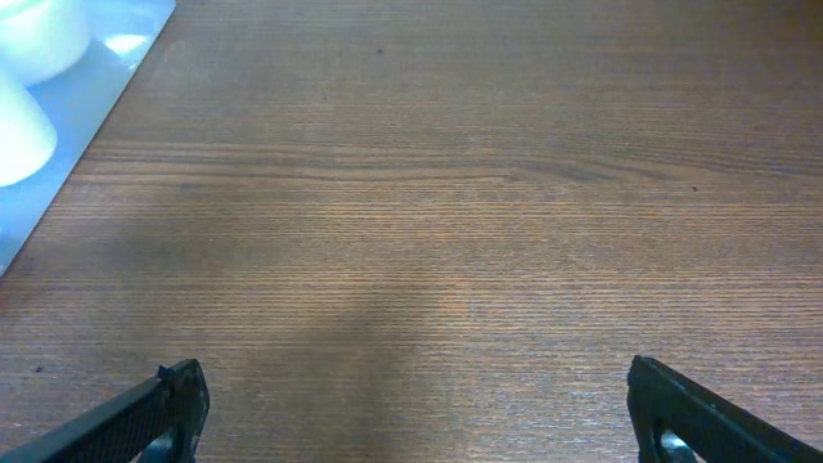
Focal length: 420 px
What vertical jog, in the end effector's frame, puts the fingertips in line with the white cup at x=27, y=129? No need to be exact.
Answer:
up 0.03 m
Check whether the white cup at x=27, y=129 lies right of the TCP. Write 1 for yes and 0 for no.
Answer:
0
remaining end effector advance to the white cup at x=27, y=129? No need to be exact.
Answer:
0.16 m
